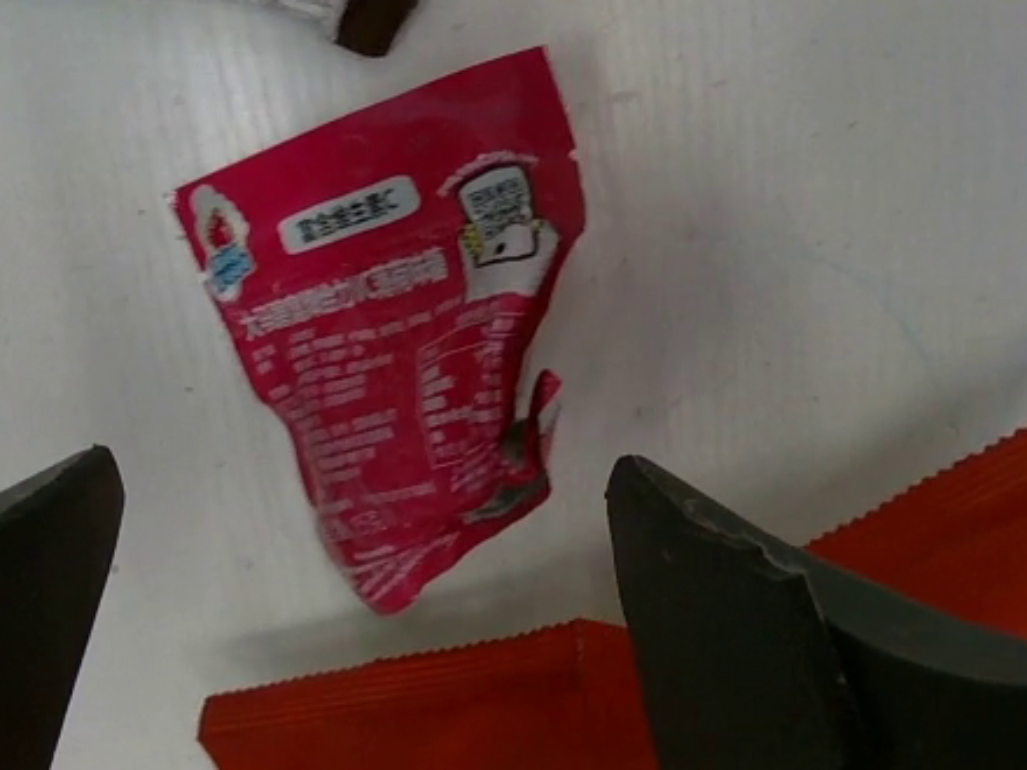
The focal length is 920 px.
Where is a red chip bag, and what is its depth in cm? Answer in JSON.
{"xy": [381, 255], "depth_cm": 18.5}
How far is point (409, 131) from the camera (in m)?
0.172
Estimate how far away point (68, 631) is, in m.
0.128
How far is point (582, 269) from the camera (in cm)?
19.1
